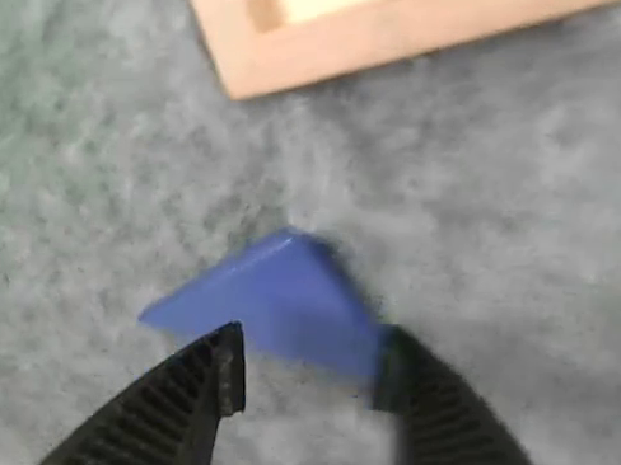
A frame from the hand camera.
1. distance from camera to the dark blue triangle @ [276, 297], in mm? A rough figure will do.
I'd estimate 128 millimetres.
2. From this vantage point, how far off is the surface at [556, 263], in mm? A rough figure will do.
Looks like 117 millimetres.
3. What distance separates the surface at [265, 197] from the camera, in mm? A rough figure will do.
126 millimetres from the camera.
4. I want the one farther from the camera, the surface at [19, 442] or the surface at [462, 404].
I'd go with the surface at [19, 442].
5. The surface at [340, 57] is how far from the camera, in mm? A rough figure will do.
The depth is 99 millimetres.
